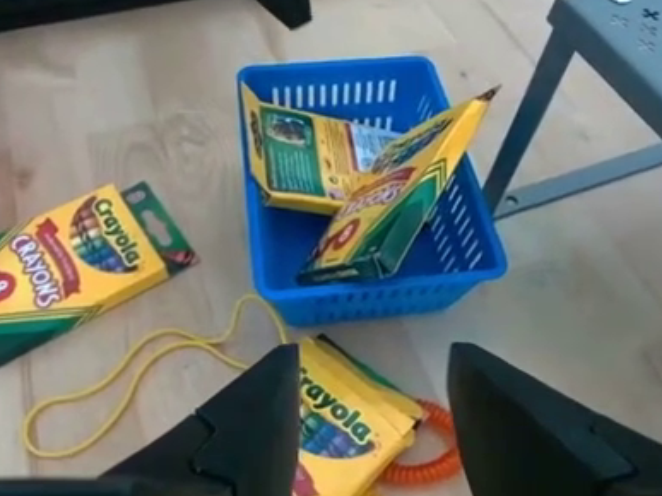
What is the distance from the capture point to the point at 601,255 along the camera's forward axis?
32.8cm

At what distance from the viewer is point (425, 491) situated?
249 mm

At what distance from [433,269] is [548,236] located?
0.079m

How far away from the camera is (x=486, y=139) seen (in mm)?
378

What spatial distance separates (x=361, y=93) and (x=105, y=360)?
0.210m

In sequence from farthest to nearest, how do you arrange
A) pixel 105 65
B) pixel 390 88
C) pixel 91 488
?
pixel 105 65, pixel 390 88, pixel 91 488

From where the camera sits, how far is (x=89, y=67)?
396 millimetres

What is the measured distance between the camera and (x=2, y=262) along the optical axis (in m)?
0.290

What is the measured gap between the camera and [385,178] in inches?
10.63

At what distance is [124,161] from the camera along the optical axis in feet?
1.146

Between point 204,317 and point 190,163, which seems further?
point 190,163

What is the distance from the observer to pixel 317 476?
0.758 feet

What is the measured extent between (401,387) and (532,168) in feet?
0.586

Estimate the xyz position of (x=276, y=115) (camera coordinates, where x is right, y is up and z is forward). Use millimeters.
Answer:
(-31, 75, 318)

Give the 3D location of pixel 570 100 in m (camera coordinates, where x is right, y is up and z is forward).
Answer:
(0.172, 0.106, 0.404)

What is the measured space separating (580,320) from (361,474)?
153 millimetres

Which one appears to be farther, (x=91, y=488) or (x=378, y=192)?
(x=378, y=192)

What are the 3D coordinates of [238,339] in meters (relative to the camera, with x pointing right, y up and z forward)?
(-0.048, -0.048, 0.287)

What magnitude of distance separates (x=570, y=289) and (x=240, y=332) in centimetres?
18.6

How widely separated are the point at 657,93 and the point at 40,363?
11.65 inches

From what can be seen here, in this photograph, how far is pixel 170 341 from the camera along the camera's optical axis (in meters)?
0.284

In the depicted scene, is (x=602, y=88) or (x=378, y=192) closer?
(x=378, y=192)

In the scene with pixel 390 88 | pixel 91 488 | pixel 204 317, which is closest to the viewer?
pixel 91 488
